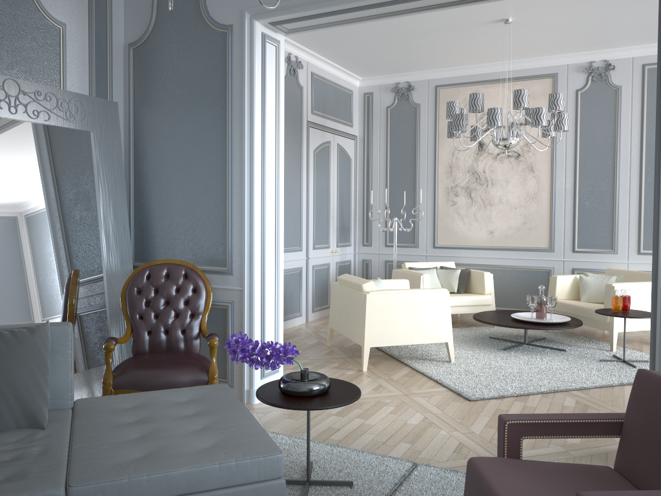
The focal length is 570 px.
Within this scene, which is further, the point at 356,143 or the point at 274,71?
the point at 356,143

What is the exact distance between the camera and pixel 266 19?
10.6 ft

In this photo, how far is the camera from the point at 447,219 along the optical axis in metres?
6.45

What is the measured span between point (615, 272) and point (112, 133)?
177 inches

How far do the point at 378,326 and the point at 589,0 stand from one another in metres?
2.94

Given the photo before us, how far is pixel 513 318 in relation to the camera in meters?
4.86

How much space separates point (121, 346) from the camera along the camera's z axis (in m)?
3.43

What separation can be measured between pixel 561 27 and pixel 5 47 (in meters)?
4.28

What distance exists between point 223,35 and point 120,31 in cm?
80

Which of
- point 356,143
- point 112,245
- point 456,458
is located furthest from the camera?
point 356,143

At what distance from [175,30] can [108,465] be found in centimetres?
268

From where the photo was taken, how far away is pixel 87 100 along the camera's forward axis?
133 inches

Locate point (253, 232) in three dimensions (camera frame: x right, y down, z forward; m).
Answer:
(-0.44, -0.03, 3.28)

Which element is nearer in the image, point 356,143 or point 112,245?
point 112,245

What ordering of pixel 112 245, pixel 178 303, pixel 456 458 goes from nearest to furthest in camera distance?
pixel 456 458 → pixel 178 303 → pixel 112 245

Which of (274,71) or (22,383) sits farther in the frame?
(274,71)

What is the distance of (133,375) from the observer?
2801 millimetres

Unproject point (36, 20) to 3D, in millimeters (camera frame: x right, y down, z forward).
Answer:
(-1610, -1191, 3134)

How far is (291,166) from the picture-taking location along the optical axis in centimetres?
558

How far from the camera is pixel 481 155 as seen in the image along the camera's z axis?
20.5ft

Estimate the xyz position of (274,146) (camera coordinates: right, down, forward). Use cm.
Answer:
(-34, -55, 343)

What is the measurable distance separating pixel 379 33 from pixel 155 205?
274 cm

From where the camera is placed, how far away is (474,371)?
13.1ft
